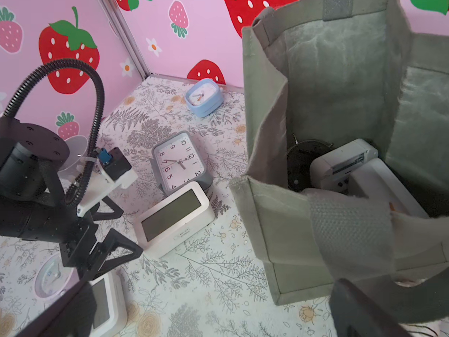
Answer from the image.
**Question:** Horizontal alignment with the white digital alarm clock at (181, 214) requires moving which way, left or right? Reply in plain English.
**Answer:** For the white digital alarm clock at (181, 214), it's left.

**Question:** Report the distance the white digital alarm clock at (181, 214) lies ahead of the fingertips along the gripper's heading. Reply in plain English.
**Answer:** That'd be 28.4 cm.

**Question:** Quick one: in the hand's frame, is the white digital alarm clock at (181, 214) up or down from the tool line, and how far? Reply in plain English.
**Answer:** The up/down move of the end effector in its own frame that lines it up with the white digital alarm clock at (181, 214) is 19.2 cm down.

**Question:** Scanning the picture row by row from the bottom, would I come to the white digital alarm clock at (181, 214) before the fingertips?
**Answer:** No.

